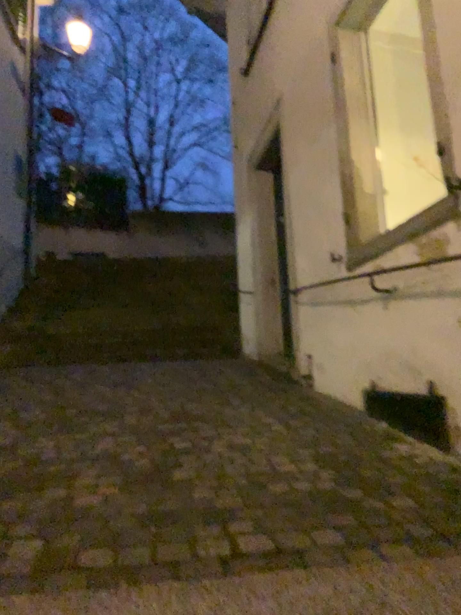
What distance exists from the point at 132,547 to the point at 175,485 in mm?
518

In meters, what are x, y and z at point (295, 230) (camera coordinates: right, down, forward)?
(0.56, -0.60, 4.42)

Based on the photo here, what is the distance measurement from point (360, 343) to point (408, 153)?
1315 millimetres

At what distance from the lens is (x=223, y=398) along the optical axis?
12.3 ft

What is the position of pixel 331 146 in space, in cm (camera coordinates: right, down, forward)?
(72, -110, 367)

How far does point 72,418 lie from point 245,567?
2175mm

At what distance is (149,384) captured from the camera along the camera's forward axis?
4.50 metres

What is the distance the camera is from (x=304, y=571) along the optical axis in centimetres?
130

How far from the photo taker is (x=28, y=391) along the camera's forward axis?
4.52 meters

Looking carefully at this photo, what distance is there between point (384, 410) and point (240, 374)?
212 centimetres

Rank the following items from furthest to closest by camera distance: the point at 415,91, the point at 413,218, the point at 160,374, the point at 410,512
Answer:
the point at 160,374
the point at 415,91
the point at 413,218
the point at 410,512

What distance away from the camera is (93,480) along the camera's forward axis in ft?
6.78

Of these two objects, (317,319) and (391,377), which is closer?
(391,377)

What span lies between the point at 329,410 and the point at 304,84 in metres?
2.56

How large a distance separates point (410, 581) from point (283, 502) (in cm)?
59

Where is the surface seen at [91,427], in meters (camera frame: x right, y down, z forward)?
(-0.79, 0.73, 2.96)

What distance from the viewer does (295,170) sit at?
439 centimetres

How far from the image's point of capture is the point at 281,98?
4855mm

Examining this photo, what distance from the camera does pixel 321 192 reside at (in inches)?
151

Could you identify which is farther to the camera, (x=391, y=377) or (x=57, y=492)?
(x=391, y=377)

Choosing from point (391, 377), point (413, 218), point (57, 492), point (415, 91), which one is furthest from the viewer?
point (415, 91)

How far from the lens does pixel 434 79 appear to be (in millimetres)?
2371
